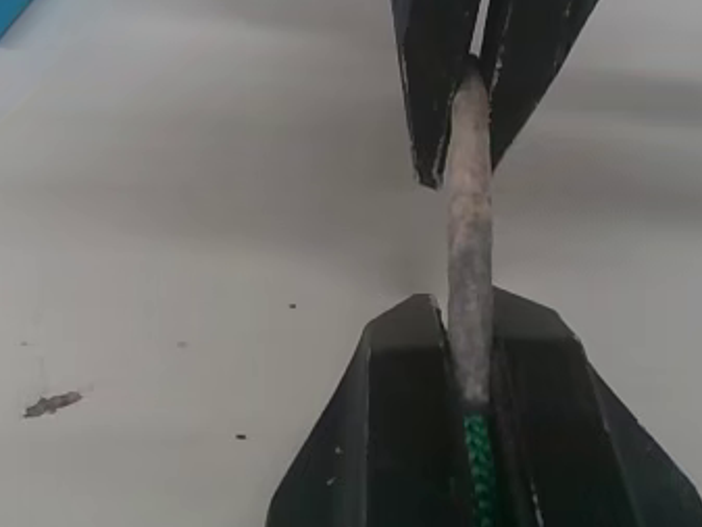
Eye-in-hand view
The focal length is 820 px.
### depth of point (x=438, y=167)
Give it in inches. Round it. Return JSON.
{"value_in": 4}

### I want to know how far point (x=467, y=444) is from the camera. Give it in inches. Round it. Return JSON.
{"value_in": 3}

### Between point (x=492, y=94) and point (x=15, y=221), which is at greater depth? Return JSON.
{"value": "point (x=15, y=221)"}

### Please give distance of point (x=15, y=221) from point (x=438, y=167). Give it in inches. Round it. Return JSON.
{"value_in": 3}

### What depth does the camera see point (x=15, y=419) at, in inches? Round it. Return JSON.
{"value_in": 4}

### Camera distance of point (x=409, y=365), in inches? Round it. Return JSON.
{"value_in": 3}

